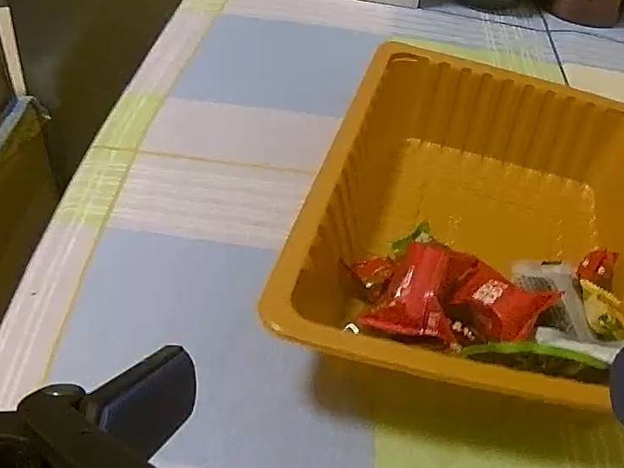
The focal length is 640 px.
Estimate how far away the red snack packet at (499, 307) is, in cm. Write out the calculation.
True span ≈ 4.6 cm
Opposite edges: (456, 291), (535, 322)
Span in pixels = √((535 − 456)² + (322 − 291)²) = 85 px
Depth = focal length × true span ÷ span in pixels = 640 × 4.6 ÷ 85 = 34.6 cm
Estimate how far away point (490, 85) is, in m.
0.457
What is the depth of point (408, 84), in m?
0.461
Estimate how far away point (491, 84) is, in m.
0.456
